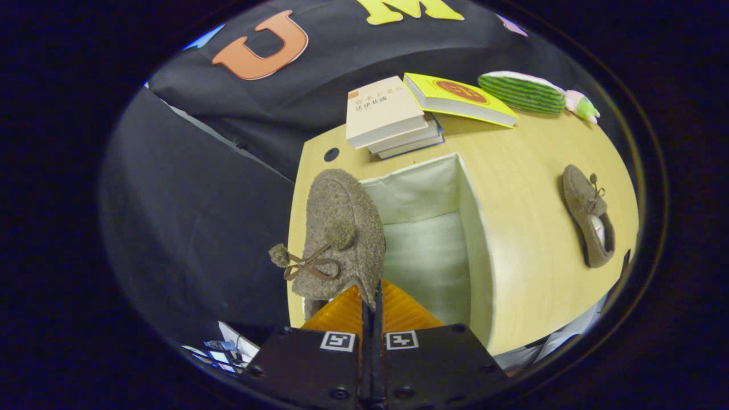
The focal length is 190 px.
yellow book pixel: (458, 98)
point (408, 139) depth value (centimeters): 36.4
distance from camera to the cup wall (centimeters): no cup wall visible
